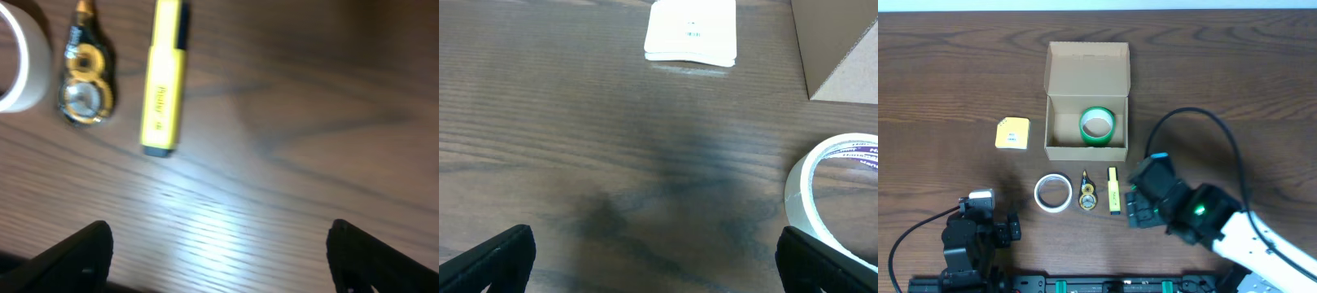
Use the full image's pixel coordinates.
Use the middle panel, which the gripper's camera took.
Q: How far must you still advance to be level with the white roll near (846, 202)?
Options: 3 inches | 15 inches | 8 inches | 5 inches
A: 3 inches
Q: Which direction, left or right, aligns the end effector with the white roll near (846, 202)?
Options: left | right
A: right
